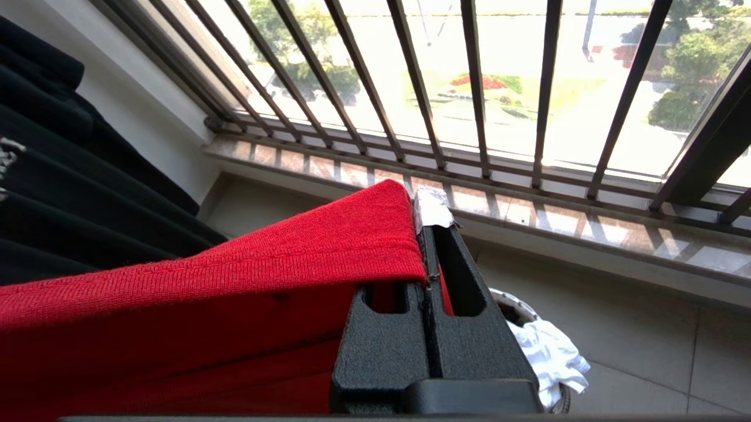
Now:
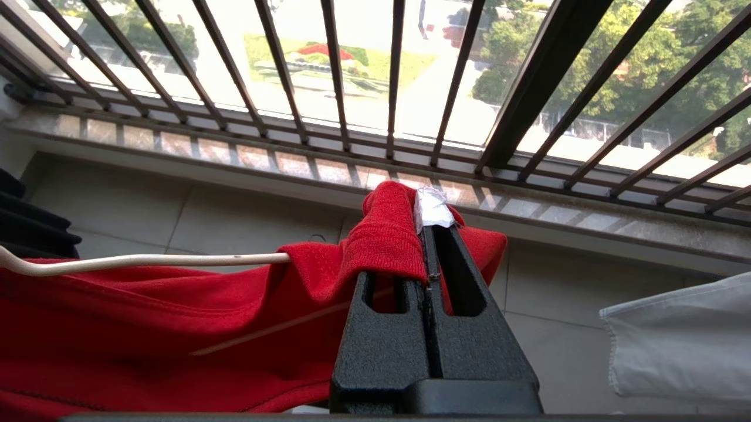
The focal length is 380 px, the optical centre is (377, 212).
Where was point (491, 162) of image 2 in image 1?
[675, 197]
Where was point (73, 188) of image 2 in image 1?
[242, 203]
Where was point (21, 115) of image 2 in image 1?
[213, 141]
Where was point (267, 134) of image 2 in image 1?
[404, 159]
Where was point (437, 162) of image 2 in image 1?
[596, 195]
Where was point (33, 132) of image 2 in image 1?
[219, 156]
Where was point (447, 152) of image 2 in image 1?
[612, 183]
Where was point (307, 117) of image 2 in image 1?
[445, 142]
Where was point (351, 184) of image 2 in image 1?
[488, 215]
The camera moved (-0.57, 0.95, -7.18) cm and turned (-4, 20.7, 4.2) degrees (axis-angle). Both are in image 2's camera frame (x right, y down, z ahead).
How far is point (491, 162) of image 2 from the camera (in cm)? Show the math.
In image 1: (675, 197)
Lens distortion: small
With the camera's turn undone = (675, 197) rotated by (4, -20.7, -4.2) degrees = (495, 161)
Shift in x = 495 − 491 = 4 px, too small to triangulate
Estimated depth ≈ 109.0 cm
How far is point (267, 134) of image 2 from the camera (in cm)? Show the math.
In image 1: (404, 159)
Lens distortion: small
With the camera's turn undone = (404, 159) rotated by (4, -20.7, -4.2) degrees = (258, 132)
Shift in x = 258 − 267 = -9 px, too small to triangulate
Estimated depth ≈ 119.6 cm
